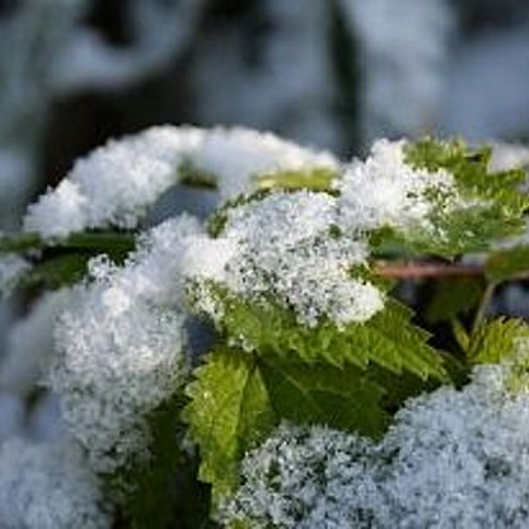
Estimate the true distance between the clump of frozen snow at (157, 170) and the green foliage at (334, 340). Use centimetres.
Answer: 8.7 centimetres
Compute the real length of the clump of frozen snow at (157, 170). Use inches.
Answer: 2.5 inches
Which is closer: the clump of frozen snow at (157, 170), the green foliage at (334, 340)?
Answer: the green foliage
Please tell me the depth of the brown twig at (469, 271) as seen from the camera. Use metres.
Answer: 0.440 metres
